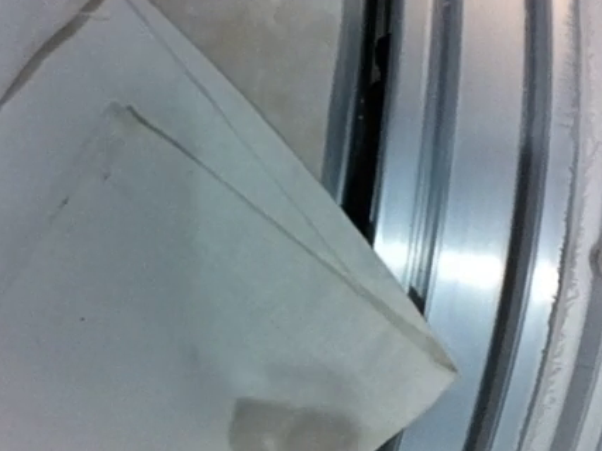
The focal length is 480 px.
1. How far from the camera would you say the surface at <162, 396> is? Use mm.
142 mm.
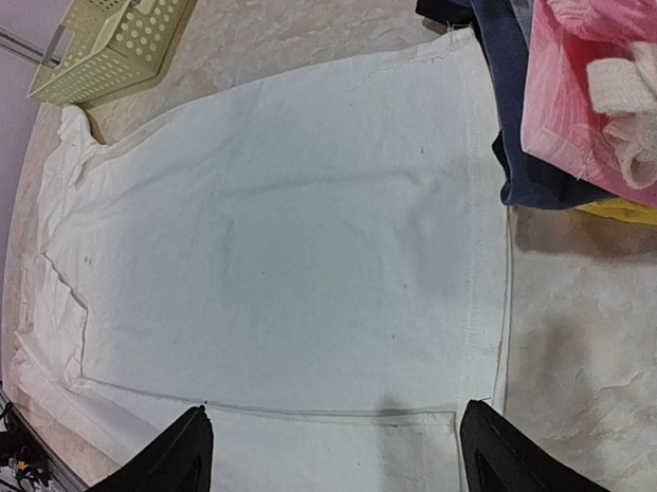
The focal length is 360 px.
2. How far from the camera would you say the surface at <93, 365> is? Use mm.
331 mm.
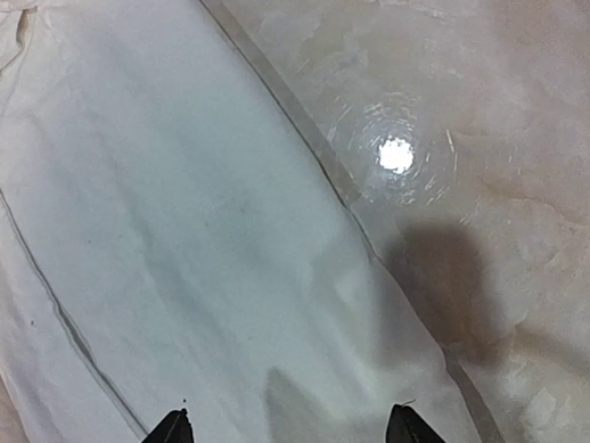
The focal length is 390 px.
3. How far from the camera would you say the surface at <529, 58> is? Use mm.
123 mm.
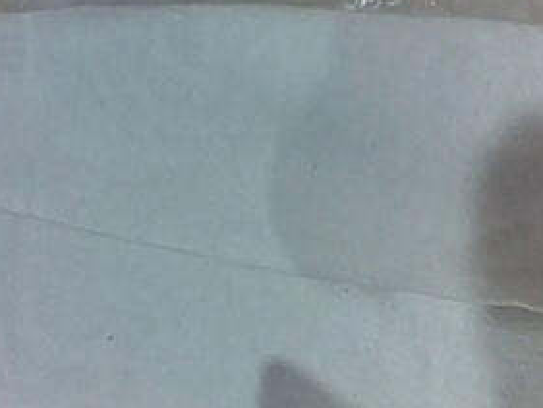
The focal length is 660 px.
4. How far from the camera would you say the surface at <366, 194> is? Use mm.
154 mm.
